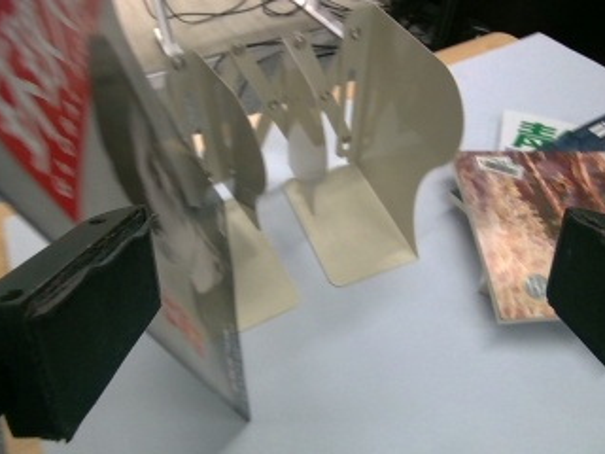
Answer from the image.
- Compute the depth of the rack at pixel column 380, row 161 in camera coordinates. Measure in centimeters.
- Approx. 38.9cm
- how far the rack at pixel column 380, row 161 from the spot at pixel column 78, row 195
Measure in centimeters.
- Approx. 29.6cm
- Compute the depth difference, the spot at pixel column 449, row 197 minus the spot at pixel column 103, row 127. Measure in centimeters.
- Approx. 23.7cm
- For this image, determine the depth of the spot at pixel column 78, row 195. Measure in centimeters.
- Approx. 13.9cm
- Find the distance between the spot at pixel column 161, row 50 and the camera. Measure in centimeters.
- Approx. 186.4cm
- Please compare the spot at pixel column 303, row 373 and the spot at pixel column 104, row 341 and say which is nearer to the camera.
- The spot at pixel column 104, row 341
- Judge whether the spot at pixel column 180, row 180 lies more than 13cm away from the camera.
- Yes
